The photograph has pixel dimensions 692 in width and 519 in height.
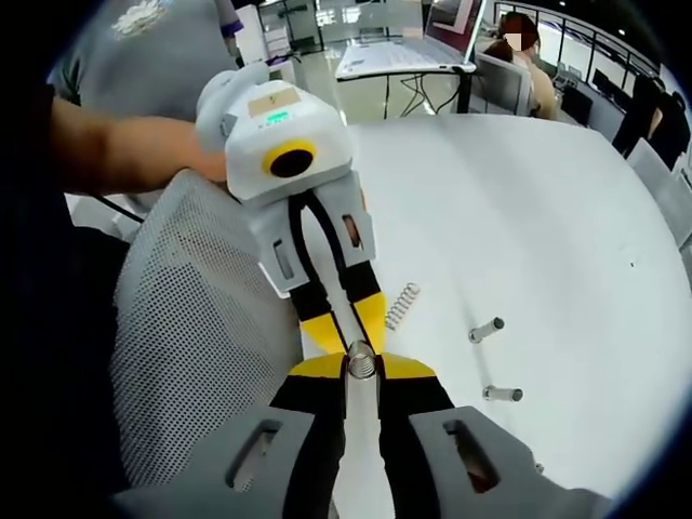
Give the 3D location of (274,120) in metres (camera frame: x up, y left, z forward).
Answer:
(0.057, 0.034, 0.081)

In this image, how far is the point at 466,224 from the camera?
10.94 inches

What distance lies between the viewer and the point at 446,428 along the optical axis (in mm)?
48

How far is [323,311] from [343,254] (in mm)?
39

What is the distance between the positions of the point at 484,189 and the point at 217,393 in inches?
16.81

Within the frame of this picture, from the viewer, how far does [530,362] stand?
6.88 inches

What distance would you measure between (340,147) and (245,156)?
48 millimetres

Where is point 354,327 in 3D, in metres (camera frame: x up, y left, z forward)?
(-0.076, 0.000, 0.232)

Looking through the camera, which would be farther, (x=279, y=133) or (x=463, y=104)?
(x=463, y=104)

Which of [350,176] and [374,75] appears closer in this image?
[350,176]

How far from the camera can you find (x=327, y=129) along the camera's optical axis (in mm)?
91

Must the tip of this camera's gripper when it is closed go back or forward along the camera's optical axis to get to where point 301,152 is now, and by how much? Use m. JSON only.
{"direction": "back", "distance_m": 0.028}

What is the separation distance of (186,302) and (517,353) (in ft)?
1.081

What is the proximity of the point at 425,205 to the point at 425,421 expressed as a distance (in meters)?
0.287

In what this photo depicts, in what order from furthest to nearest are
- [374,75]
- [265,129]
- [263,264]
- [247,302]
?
[374,75]
[247,302]
[263,264]
[265,129]

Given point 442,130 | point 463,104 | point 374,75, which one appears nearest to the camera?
point 374,75

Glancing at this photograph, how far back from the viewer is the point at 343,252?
14.6 centimetres

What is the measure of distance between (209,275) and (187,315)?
1.78 inches

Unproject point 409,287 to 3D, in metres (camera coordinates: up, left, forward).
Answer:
(-0.035, -0.060, 0.245)

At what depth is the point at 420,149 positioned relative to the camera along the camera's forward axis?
374mm

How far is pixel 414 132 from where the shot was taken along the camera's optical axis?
16.06 inches

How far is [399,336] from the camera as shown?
0.219m

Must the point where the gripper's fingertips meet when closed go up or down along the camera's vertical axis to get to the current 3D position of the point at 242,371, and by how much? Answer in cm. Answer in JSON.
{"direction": "down", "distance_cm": 5.3}

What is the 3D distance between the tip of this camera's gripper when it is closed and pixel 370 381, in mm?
98

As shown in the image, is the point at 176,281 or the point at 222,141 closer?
the point at 222,141

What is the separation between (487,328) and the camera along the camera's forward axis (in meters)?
0.168

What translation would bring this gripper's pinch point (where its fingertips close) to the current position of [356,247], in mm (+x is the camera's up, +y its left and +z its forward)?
(67, 3, 23)
